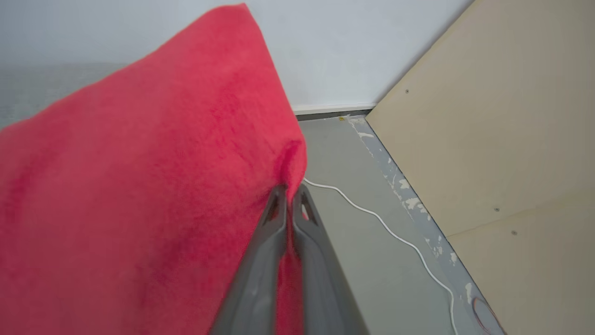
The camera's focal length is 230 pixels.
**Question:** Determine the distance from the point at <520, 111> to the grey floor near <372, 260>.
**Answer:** 0.59 meters

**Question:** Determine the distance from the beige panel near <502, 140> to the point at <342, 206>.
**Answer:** 0.51 meters

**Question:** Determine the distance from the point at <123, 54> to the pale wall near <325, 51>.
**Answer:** 0.47 meters

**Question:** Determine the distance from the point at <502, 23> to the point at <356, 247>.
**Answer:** 0.74 meters

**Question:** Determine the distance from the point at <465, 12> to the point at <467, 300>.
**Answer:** 0.91 meters

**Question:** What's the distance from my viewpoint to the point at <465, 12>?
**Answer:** 0.65 meters

